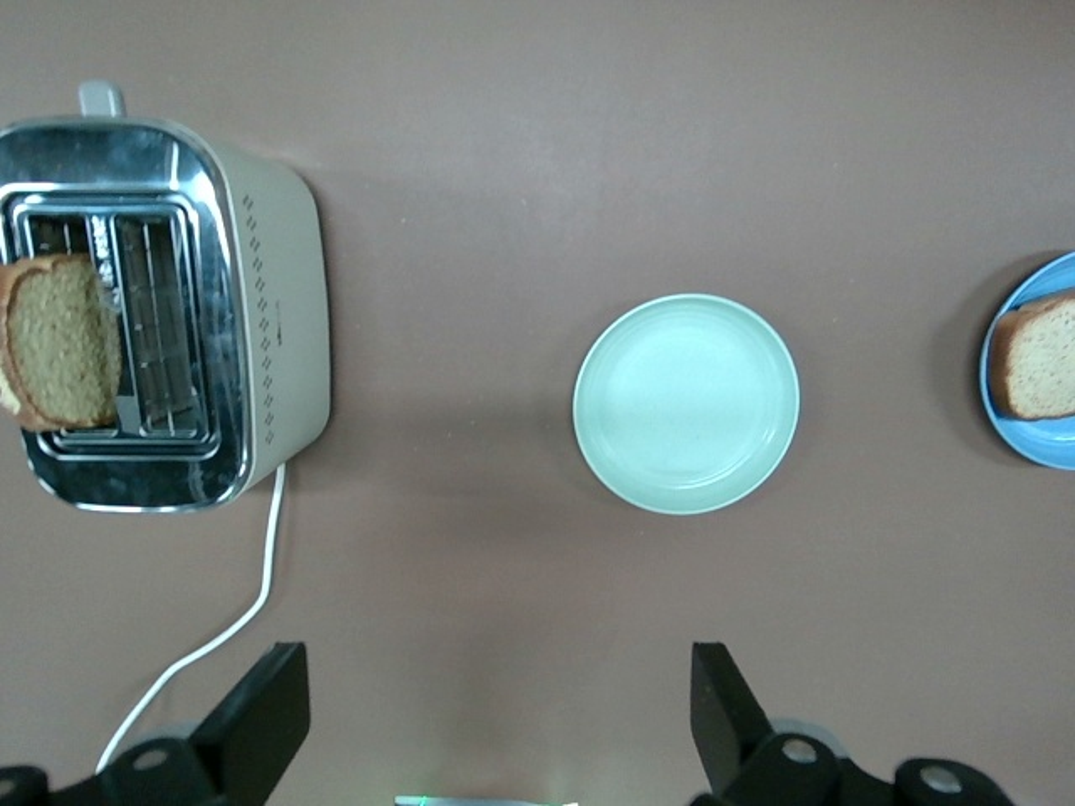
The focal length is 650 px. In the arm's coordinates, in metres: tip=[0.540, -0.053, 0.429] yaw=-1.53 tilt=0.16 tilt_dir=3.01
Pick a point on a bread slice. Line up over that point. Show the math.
Bread slice: pixel (57, 323)
Where the gripper would land: (544, 361)
Gap right in the image: about -0.287 m
Gap up in the image: about 0.062 m
Image right, in the arm's axes = (cos(yaw), sin(yaw)) = (cos(-1.53), sin(-1.53)) = (0.041, -0.999)
Image up, in the arm's axes = (-sin(yaw), cos(yaw)) = (0.999, 0.041)
Move = gap right * image right + gap up * image up = -0.287 * (0.041, -0.999) + 0.062 * (0.999, 0.041) = (0.050, 0.289) m
Goal = tip + move = (0.540, -0.053) + (0.050, 0.289) = (0.590, 0.236) m
Length of the move = sqrt(0.050^2 + 0.289^2) = 0.293 m
Lined up before moving (within 0.02 m)? 0.293 >= 0.02, so no
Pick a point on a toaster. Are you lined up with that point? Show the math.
Toaster: pixel (199, 230)
Where the gripper would land: (544, 361)
Gap right in the image: about -0.203 m
Gap up in the image: about 0.114 m
Image right, in the arm's axes = (cos(yaw), sin(yaw)) = (cos(-1.53), sin(-1.53)) = (0.041, -0.999)
Image up, in the arm's axes = (-sin(yaw), cos(yaw)) = (0.999, 0.041)
Move = gap right * image right + gap up * image up = -0.203 * (0.041, -0.999) + 0.114 * (0.999, 0.041) = (0.106, 0.207) m
Goal = tip + move = (0.540, -0.053) + (0.106, 0.207) = (0.646, 0.154) m
Length of the move = sqrt(0.106^2 + 0.207^2) = 0.233 m
Lined up (within 0.02 m)? 0.233 >= 0.02, so no
